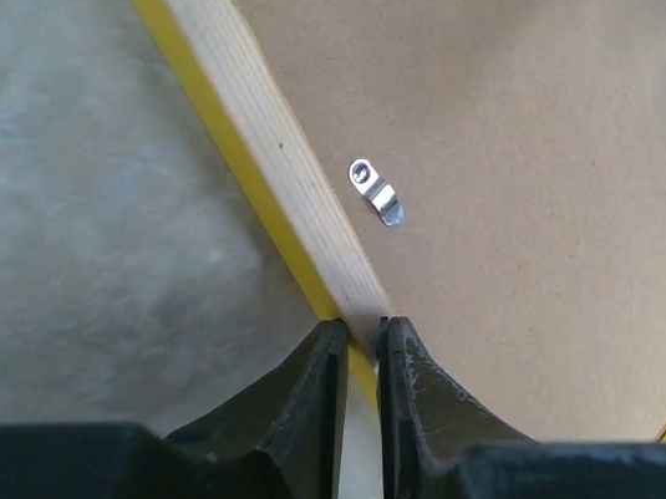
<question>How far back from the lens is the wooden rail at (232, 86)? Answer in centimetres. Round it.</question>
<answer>12</answer>
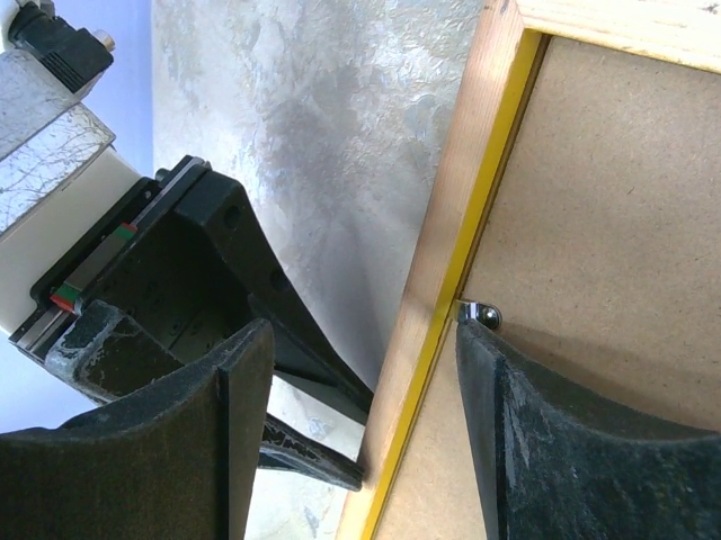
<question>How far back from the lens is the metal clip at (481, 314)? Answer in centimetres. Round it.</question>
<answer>15</answer>
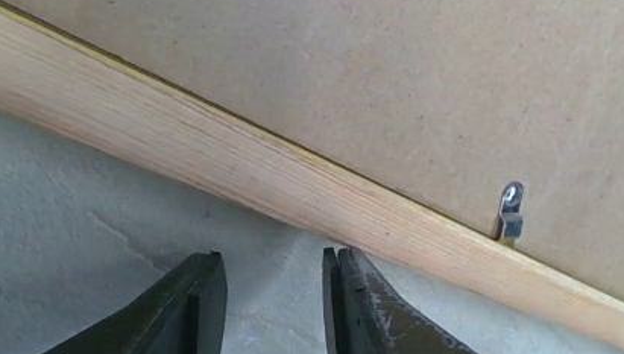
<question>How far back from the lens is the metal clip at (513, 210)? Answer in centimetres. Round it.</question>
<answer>18</answer>
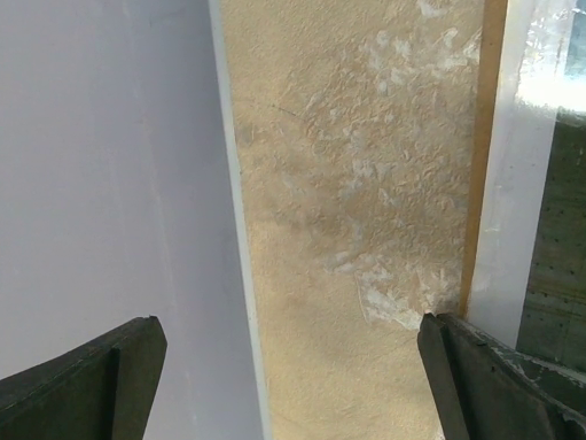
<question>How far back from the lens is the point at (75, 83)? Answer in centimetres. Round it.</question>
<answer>17</answer>
